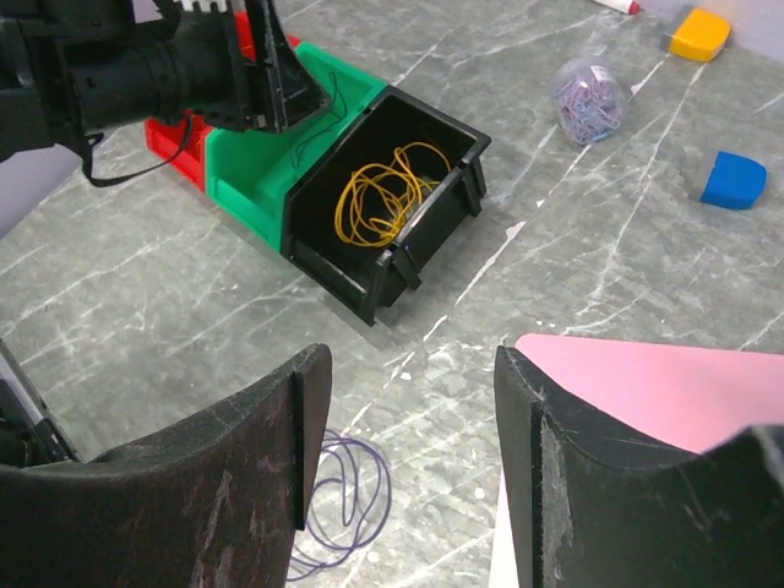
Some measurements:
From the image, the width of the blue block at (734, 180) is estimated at 0.051 metres.
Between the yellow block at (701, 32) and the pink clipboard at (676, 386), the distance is 0.343 metres.
